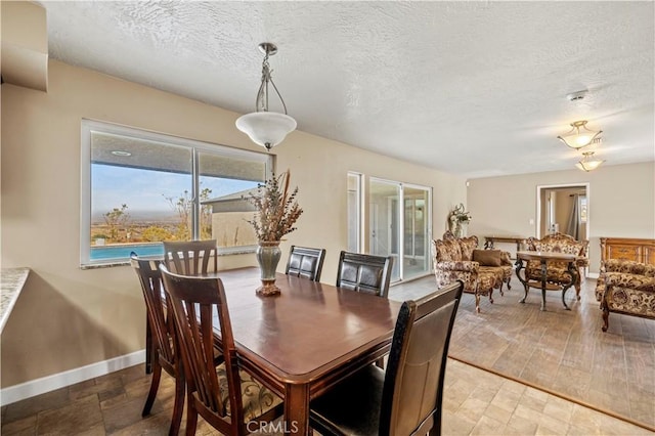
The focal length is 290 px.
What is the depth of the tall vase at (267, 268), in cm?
195.7
